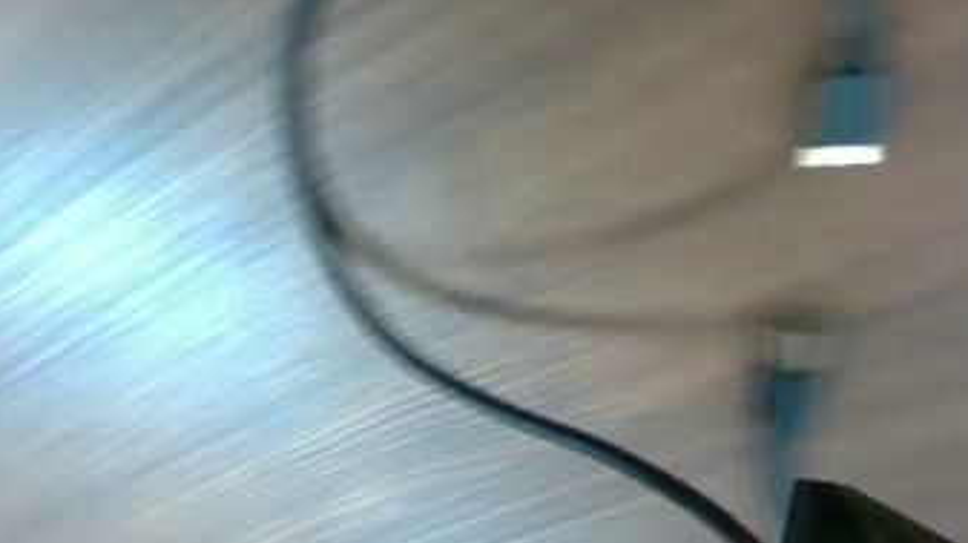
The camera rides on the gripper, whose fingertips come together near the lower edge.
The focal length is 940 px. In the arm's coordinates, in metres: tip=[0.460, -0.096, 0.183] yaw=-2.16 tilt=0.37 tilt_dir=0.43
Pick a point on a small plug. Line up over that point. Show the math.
Small plug: pixel (851, 96)
Spot straight below the gripper: (561, 158)
Error right in the image ~ 0.074 m
Error up in the image ~ 0.023 m
Image right, in the arm's axes = (cos(yaw), sin(yaw)) = (cos(-2.16), sin(-2.16)) = (-0.556, -0.831)
Image up, in the arm's axes = (-sin(yaw), cos(yaw)) = (0.831, -0.556)
Move = error right * image right + error up * image up = 0.074 * (-0.556, -0.831) + 0.023 * (0.831, -0.556) = (-0.022, -0.074) m
Target = tip + move = (0.460, -0.096) + (-0.022, -0.074) = (0.438, -0.170) m
Length of the move = sqrt((-0.022)**2 + (-0.074)**2) = 0.077 m
Lined up before the move (within 0.02 m)? 0.077 >= 0.02, so no
